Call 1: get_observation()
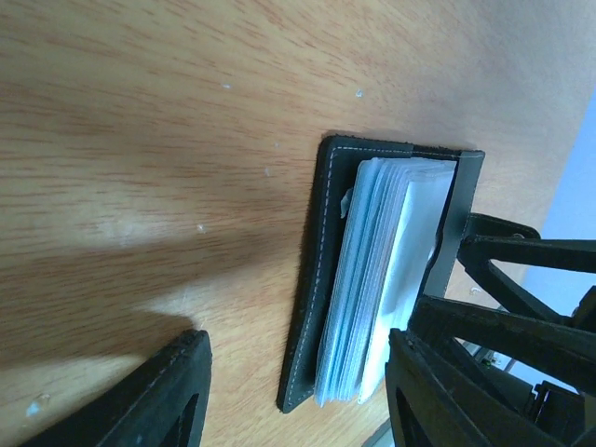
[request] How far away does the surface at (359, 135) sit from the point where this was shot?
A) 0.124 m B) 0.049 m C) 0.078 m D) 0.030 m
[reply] A
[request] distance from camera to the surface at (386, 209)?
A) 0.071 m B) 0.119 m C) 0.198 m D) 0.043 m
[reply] B
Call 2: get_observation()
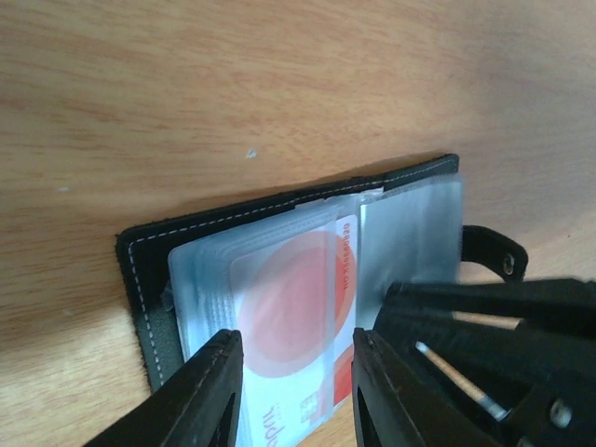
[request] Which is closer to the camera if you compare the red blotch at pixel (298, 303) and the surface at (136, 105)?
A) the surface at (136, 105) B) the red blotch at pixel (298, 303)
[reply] A
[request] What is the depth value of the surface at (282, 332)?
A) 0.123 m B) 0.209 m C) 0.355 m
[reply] A
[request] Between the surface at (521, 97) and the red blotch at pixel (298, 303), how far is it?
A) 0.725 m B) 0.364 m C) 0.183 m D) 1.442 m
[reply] C
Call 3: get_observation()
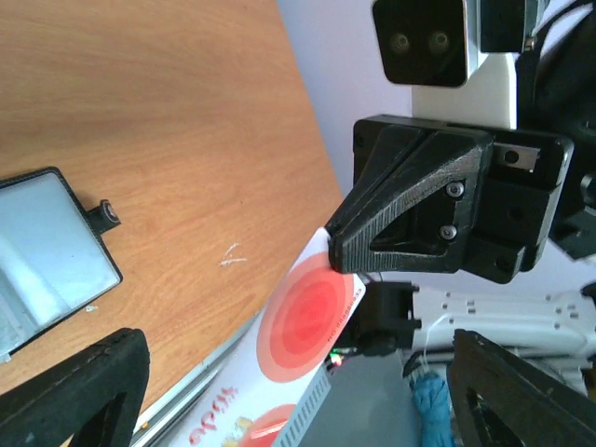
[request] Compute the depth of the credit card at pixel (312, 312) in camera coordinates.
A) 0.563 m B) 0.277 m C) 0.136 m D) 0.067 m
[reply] C
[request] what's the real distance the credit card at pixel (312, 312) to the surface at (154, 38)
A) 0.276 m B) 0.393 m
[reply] B
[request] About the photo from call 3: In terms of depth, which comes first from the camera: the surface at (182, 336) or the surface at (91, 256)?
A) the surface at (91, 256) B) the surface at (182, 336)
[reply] A
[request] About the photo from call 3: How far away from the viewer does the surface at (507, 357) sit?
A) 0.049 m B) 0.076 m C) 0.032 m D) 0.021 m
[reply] B
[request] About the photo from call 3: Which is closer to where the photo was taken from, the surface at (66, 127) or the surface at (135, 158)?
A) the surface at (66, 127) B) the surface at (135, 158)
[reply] A
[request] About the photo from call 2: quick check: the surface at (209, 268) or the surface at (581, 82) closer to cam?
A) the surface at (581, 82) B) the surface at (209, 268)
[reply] B
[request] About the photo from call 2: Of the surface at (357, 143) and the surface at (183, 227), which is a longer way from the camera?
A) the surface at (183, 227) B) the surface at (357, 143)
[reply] B
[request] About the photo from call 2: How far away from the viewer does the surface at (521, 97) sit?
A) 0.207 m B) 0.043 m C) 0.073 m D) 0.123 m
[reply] A
